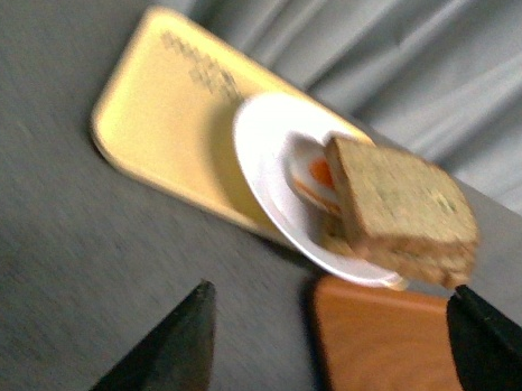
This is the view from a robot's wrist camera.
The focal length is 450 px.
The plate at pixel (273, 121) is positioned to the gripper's left.
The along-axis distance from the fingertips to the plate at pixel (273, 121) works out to 338 mm.
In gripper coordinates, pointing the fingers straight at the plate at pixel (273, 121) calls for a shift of 24 mm left and 79 mm down.
